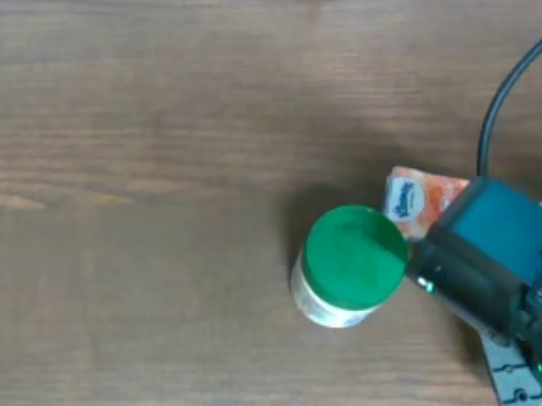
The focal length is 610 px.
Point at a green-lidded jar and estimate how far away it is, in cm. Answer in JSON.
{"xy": [346, 274], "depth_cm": 38.3}
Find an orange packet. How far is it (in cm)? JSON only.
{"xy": [421, 193], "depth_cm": 46.3}
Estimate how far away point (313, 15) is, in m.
0.552
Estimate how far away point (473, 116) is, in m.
0.513
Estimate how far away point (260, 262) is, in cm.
47.5
